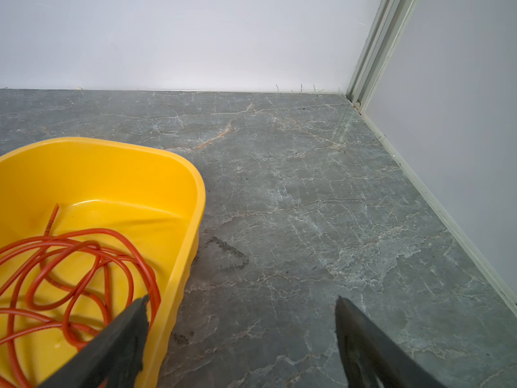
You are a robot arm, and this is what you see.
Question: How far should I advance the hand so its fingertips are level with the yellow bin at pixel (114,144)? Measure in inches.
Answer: The yellow bin at pixel (114,144): 4.5 in.

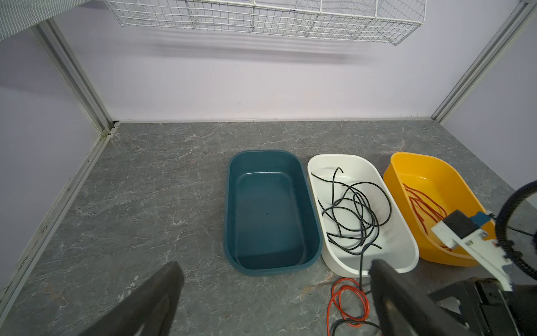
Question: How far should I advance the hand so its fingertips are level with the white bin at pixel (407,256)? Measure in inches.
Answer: The white bin at pixel (407,256): 6.4 in.

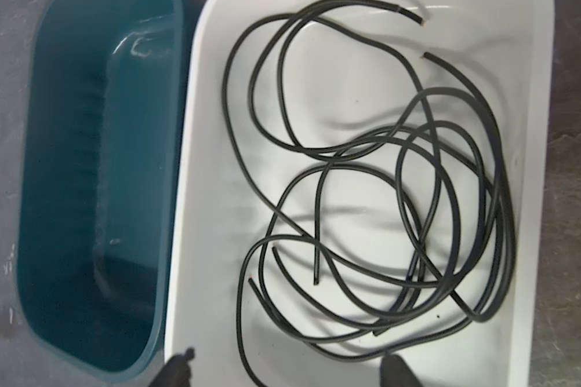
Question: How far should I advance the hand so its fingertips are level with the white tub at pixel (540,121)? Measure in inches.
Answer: The white tub at pixel (540,121): 2.2 in.

